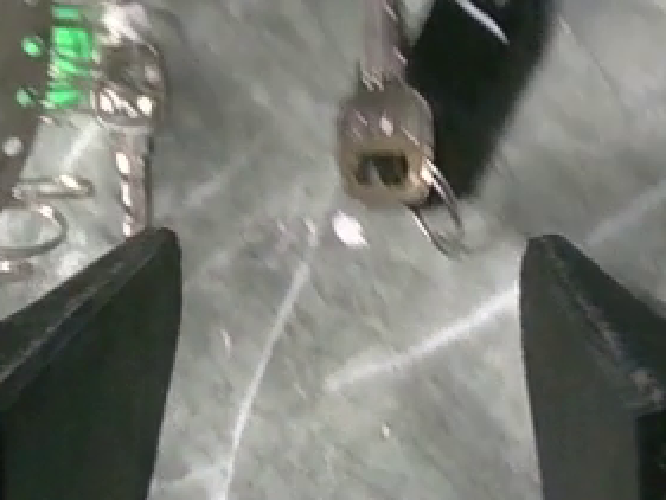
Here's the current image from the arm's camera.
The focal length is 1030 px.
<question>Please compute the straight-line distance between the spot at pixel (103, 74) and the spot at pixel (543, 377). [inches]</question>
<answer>5.8 in.</answer>
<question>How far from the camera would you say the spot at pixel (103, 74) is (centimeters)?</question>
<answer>24.1 cm.</answer>
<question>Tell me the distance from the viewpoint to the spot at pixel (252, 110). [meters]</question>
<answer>0.209 m.</answer>
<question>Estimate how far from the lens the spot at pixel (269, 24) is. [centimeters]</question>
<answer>20.1 cm.</answer>
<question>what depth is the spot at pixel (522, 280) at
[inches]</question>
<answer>6.2 in.</answer>
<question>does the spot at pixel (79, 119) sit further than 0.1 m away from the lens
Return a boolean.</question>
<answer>True</answer>
